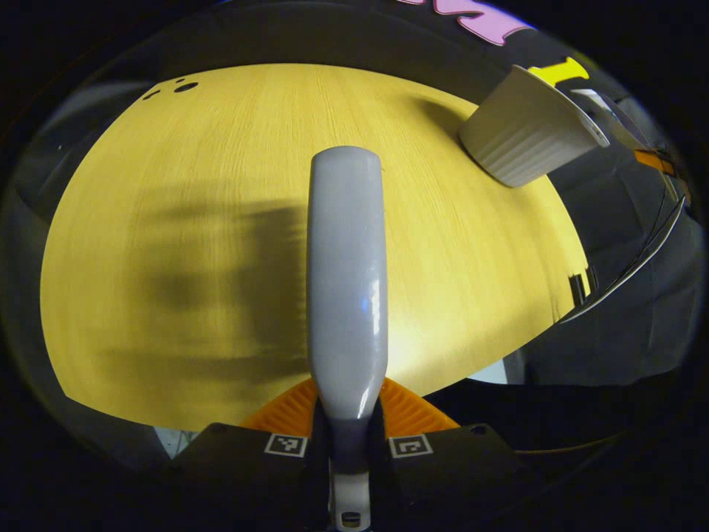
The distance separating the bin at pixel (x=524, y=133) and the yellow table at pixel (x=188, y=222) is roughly 391 millimeters.
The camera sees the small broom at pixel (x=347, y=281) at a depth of 88 millimeters.
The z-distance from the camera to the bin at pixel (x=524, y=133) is 196 millimeters.
